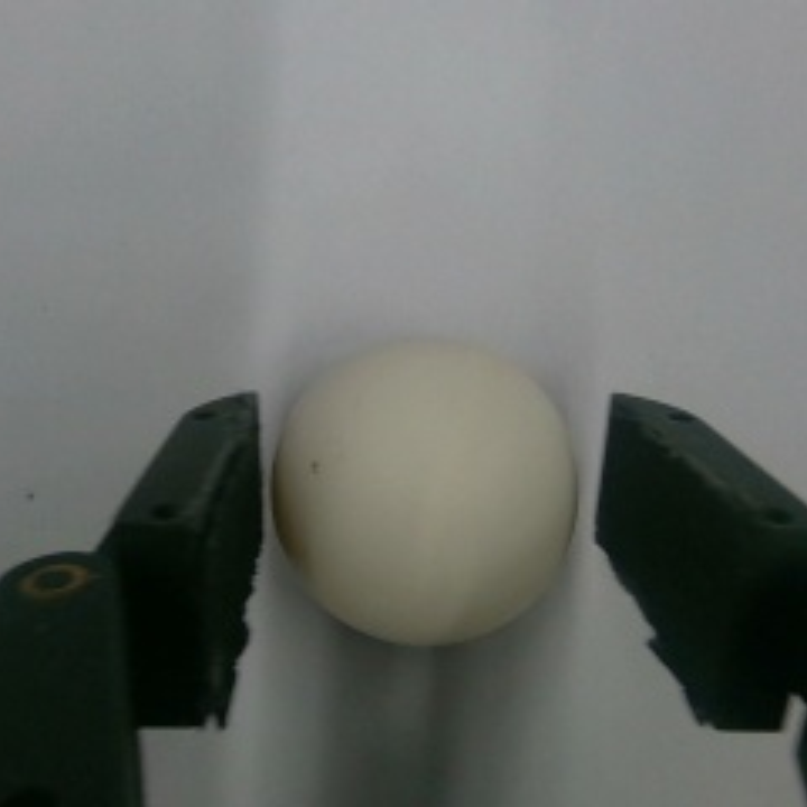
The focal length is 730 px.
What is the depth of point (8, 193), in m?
0.12
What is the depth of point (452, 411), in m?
0.08
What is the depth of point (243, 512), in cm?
8.3
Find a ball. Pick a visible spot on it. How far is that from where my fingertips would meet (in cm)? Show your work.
Where the fingertips would meet: at (436, 445), depth ≈ 11.2 cm
Ball: at (425, 492), depth ≈ 7.2 cm
Forward = object depth - fingertip depth = 7.2 - 11.2 = -4.0 cm
Right of the fingertips ≈ -0.5 cm
Down from the fingertips ≈ 0.2 cm
Total distance = √(forward² + right² + down²) = √((-4.0)² + (-0.5)² + 0.2²) = 4.0 cm
